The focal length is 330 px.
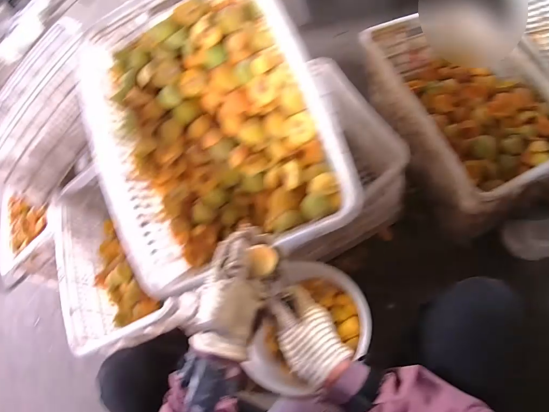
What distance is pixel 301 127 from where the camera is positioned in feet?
1.725

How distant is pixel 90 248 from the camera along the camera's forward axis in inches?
34.87

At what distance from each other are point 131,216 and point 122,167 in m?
0.094

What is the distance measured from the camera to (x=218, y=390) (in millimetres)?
314

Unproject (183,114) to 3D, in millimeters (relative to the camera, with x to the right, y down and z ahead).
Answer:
(-169, -170, 582)

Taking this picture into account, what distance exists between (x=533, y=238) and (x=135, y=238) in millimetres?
866

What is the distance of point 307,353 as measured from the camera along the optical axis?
0.339 metres

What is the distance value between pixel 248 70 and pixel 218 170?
0.628ft

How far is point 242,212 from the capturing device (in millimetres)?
645

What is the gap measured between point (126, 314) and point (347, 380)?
2.384 feet

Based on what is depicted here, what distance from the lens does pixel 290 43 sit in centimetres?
47.3

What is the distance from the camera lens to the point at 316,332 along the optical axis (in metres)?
0.351

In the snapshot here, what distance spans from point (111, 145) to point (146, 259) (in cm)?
20.7

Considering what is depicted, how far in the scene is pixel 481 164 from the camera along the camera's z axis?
59.2cm

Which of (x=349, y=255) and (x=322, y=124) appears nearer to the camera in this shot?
(x=322, y=124)

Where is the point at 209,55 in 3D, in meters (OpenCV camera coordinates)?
(-0.119, -0.269, 0.538)

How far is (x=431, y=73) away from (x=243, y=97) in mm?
605

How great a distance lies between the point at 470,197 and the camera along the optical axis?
531 millimetres

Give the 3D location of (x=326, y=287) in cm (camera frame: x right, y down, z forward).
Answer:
(10.5, 16.5, 64.8)
